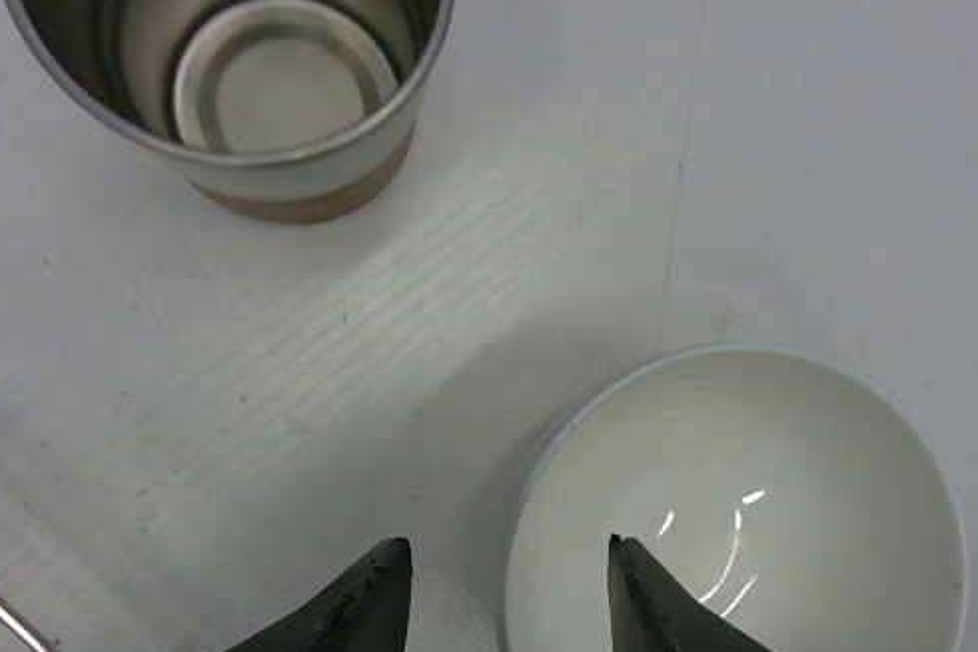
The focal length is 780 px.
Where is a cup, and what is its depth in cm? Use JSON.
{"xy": [260, 56], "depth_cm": 21.4}
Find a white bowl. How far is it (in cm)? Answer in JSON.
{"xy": [787, 495], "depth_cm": 24.8}
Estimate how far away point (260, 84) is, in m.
0.214
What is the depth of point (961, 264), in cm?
26.2
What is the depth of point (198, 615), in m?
0.215
